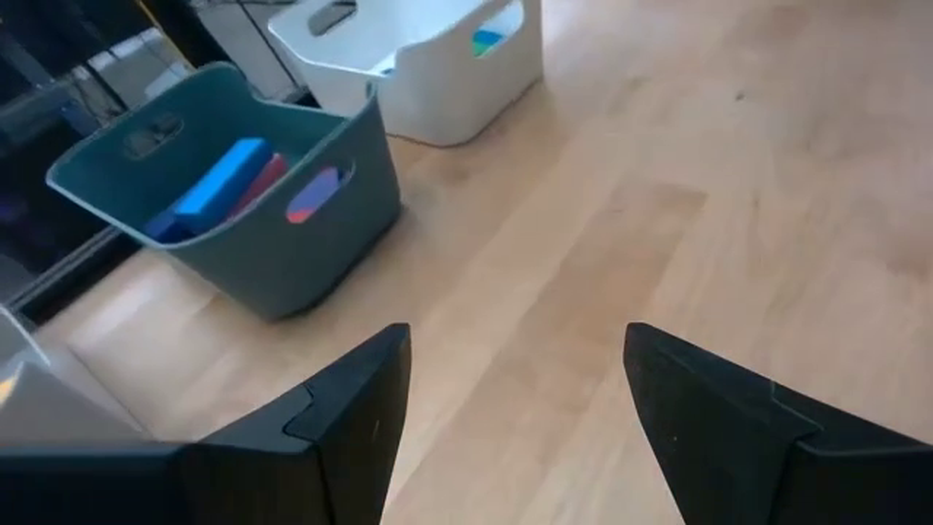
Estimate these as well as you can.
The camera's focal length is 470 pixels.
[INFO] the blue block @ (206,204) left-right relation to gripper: left
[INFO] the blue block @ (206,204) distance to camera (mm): 286
